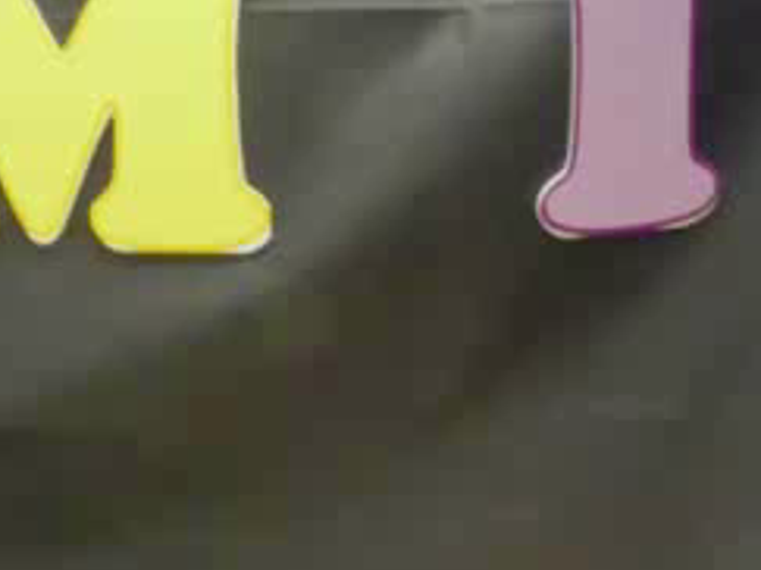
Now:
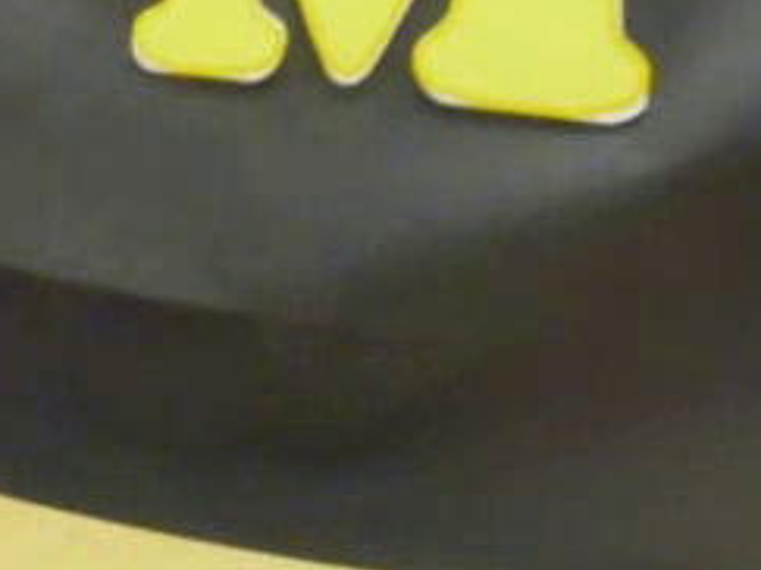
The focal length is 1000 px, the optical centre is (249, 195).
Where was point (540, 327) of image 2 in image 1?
[217, 416]
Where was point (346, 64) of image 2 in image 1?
[41, 228]
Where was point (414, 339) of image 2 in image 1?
[120, 436]
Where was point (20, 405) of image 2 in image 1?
out of view
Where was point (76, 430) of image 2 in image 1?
out of view
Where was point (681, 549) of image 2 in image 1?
out of view
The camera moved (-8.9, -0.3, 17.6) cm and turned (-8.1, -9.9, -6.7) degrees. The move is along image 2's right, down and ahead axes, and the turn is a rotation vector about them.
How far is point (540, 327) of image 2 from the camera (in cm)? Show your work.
Same point in image 1: (217, 416)
Lens distortion: too large to triangulate
Depth by eye ≈ 60.0 cm
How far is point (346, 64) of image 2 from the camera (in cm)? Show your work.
Same point in image 1: (41, 228)
Lens distortion: too large to triangulate
Depth by eye ≈ 62.4 cm
